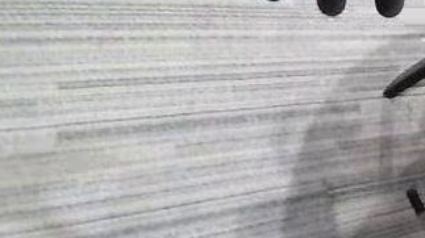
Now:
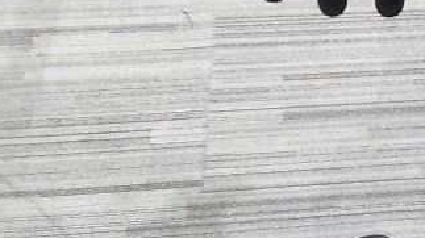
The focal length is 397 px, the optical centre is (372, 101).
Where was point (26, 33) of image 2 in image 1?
out of view
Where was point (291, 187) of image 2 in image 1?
[71, 223]
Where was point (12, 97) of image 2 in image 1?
out of view
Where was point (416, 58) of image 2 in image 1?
[233, 63]
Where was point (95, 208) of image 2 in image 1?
out of view
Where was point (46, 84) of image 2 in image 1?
out of view
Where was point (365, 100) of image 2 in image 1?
[170, 112]
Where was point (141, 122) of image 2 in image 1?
out of view
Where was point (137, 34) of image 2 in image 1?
out of view
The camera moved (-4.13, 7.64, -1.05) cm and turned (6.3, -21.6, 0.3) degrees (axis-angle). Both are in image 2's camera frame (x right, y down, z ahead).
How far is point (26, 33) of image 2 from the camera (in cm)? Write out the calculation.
Same point in image 1: out of view, so can't triangulate
Depth ≈ 58.8 cm
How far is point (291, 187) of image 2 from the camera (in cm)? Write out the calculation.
Same point in image 1: (71, 223)
Lens distortion: small
Without the rotation = (71, 223) rotated by (-6.3, 21.6, -0.3) degrees = (256, 247)
Shift in y = 247 − 187 = 60 px
Pixels from centre = 247 − 101 = 146 px
Depth = (focal length × move down − pixels from centre × move ahead) / shift = (397 × 7.64 − 146 × (-1.05)) / 60 = (3033.08 − (-153.3)) / 60 = 3186.38 / 60 = 53.1 cm
